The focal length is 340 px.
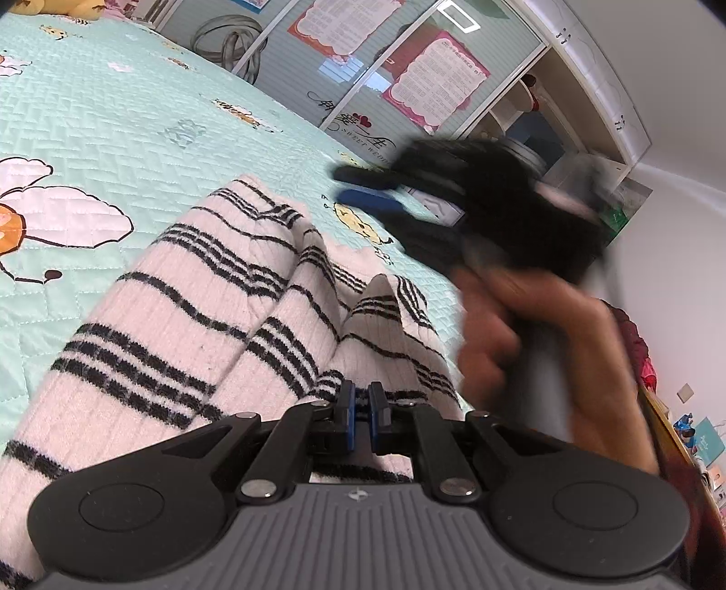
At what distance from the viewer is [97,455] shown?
0.210ft

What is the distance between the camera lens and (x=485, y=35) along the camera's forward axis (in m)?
1.496

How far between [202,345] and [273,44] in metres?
2.139

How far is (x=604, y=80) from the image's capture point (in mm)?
1570

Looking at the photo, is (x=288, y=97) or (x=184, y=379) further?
(x=288, y=97)

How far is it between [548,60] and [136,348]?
2.779 metres

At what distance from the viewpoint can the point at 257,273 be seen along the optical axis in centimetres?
17.6

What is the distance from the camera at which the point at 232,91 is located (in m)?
0.667

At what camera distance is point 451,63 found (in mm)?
1622

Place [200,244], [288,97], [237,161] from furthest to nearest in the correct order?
[288,97] > [237,161] > [200,244]

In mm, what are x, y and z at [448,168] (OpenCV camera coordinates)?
(51, -79, 174)

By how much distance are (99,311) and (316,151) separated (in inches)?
27.55

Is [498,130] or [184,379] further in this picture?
[498,130]

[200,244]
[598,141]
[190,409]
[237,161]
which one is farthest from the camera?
[598,141]

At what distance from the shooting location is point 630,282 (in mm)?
1739

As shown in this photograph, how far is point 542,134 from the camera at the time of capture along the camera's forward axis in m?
2.757

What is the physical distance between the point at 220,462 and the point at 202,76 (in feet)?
2.832

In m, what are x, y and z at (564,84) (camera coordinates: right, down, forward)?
(1.574, -1.703, 1.782)

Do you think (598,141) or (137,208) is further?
(598,141)

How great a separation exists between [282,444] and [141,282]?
9.1cm

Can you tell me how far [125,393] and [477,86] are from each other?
2.318 metres

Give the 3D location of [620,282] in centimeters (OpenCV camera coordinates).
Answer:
(181.6, -17.8, 180.8)

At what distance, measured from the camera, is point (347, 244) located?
1.270 ft
